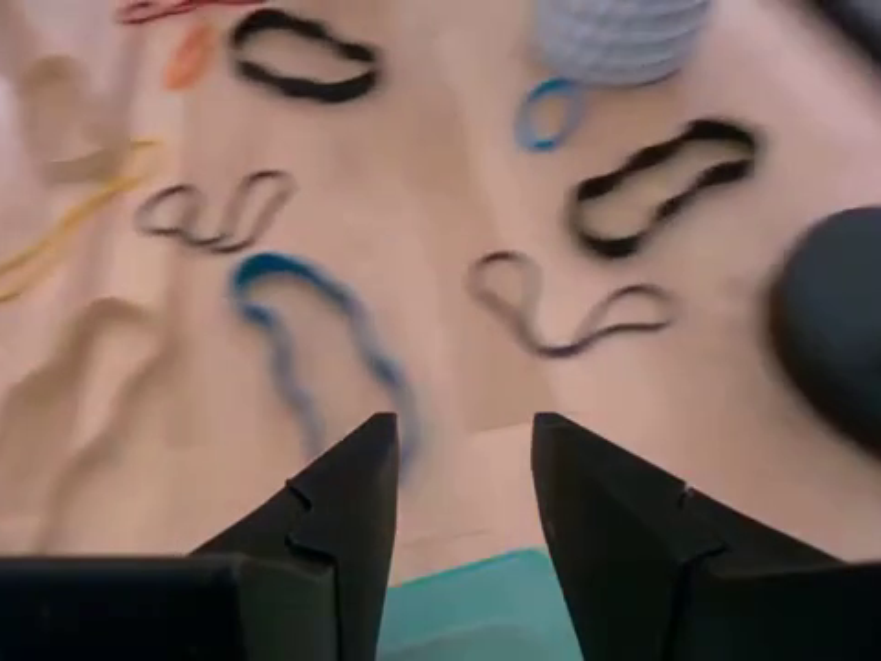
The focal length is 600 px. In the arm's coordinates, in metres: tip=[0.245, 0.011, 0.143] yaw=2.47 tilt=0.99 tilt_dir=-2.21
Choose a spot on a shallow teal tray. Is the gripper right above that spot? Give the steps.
Shallow teal tray: at (481, 612)
Where the gripper would land: (456, 612)
Offset right in the picture ~ 0.011 m
Offset up in the picture ~ -0.001 m
Picture right, in the arm's axes = (cos(yaw), sin(yaw)) = (cos(2.47), sin(2.47)) = (-0.783, 0.622)
Picture up, in the arm's axes = (-sin(yaw), cos(yaw)) = (-0.622, -0.783)
Move = offset right * picture right + offset up * picture up = 0.011 * (-0.783, 0.622) + (-0.001) * (-0.622, -0.783) = (-0.008, 0.008) m
Goal = tip + move = (0.245, 0.011) + (-0.008, 0.008) = (0.237, 0.019) m
Length of the move = sqrt((-0.008)**2 + 0.008**2) = 0.011 m
Lined up (within 0.02 m)? 0.011 < 0.02, so yes
